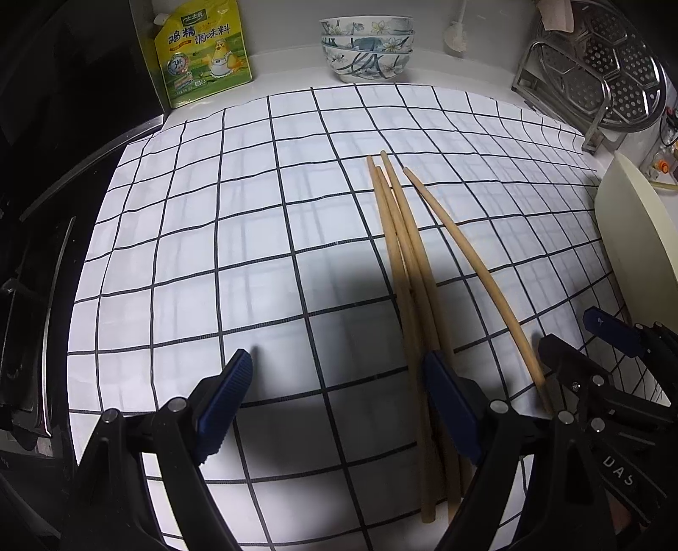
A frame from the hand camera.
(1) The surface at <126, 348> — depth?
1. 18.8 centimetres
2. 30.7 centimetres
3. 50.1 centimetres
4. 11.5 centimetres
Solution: 4.
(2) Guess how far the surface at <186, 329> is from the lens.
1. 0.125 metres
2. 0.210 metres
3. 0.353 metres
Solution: 1.
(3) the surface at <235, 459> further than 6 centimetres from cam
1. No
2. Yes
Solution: 2.
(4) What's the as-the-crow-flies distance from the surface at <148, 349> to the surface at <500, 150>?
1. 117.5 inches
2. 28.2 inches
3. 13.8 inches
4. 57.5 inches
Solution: 3.
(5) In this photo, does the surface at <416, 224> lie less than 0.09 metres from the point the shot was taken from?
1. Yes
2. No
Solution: 2.
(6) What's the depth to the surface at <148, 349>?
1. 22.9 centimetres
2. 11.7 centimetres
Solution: 2.
